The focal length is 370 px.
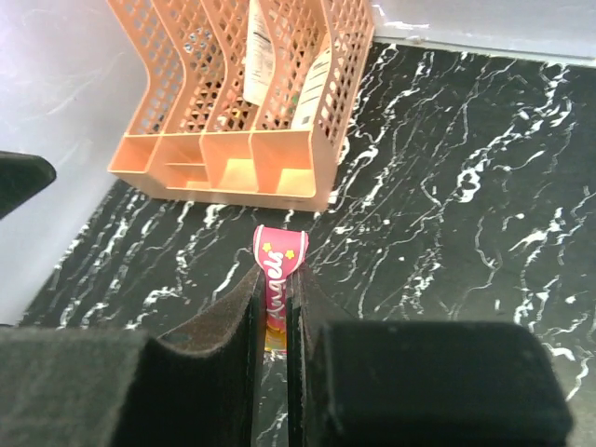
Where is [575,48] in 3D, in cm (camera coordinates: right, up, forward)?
(31.7, 20.3, 41.4)

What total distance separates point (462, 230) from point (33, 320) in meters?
0.689

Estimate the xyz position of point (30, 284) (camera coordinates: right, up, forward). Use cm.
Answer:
(-48.4, -10.4, 65.3)

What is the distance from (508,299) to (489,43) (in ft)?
1.084

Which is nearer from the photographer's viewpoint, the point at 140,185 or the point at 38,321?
the point at 140,185

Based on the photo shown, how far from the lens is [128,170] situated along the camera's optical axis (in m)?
0.555

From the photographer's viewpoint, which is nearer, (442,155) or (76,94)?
(442,155)

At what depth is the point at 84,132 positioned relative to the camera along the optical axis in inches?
25.04

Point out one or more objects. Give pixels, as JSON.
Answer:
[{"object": "pink keyring", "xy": [279, 253]}]

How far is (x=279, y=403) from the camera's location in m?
0.396

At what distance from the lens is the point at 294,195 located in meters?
0.448

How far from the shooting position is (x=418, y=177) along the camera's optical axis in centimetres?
43.5

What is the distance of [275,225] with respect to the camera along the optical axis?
0.492 meters

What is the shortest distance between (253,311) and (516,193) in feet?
1.234

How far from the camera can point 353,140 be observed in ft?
1.623

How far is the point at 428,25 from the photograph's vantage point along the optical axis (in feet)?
1.667

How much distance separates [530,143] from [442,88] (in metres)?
0.133
